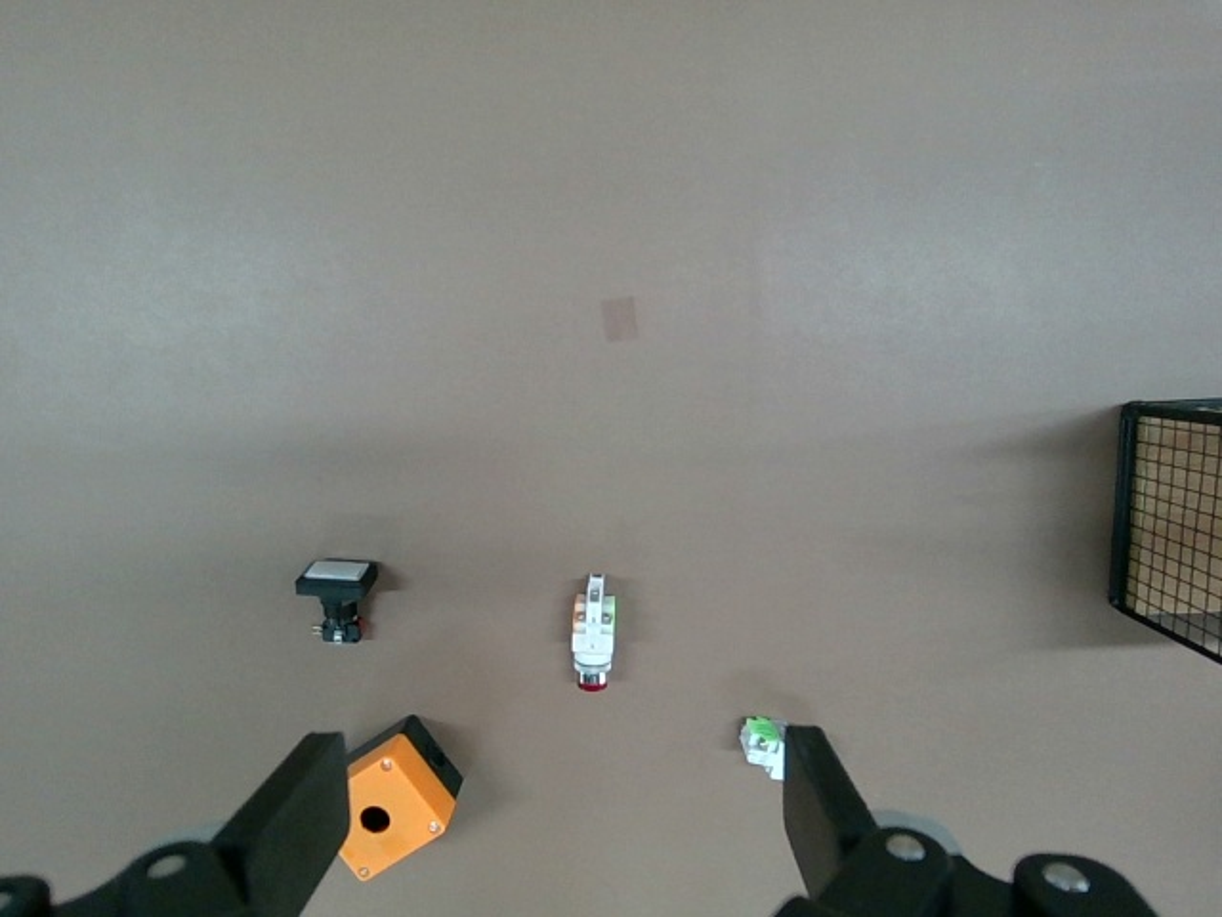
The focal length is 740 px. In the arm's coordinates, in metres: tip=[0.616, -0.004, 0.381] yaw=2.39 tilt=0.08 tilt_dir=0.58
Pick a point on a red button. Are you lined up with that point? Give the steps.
Red button: pixel (594, 635)
Going straight down, the gripper lands at: (613, 463)
Error right in the picture ≈ -0.015 m
Error up in the picture ≈ -0.118 m
Picture right, in the arm's axes = (cos(yaw), sin(yaw)) = (cos(2.39), sin(2.39)) = (-0.731, 0.683)
Picture up, in the arm's axes = (-sin(yaw), cos(yaw)) = (-0.683, -0.731)
Move = error right * picture right + error up * picture up = -0.015 * (-0.731, 0.683) + (-0.118) * (-0.683, -0.731) = (0.092, 0.076) m
Target = tip + move = (0.616, -0.004) + (0.092, 0.076) = (0.708, 0.072) m
Distance to move = sqrt(0.092^2 + 0.076^2) = 0.119 m
Lined up (within 0.02 m)? 0.119 >= 0.02, so no
